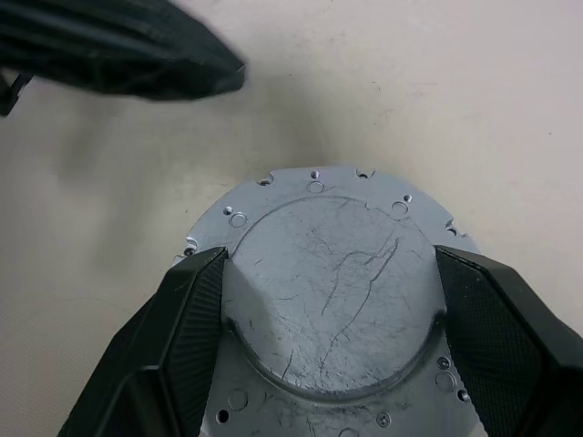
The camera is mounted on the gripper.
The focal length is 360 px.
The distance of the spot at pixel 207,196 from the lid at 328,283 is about 3 inches.
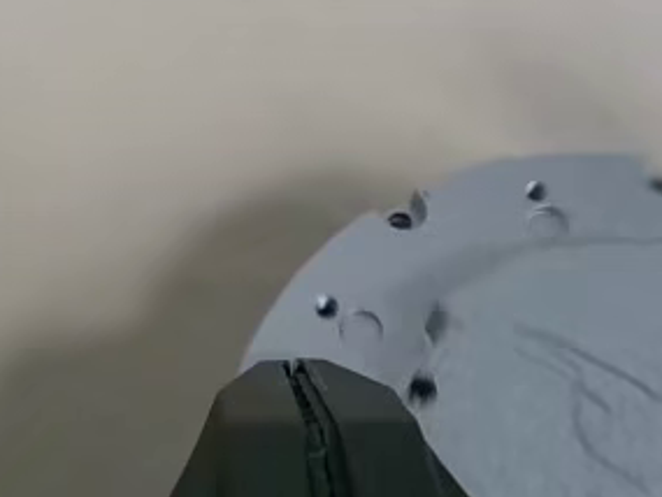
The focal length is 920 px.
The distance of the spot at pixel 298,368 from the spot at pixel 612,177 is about 2 inches.
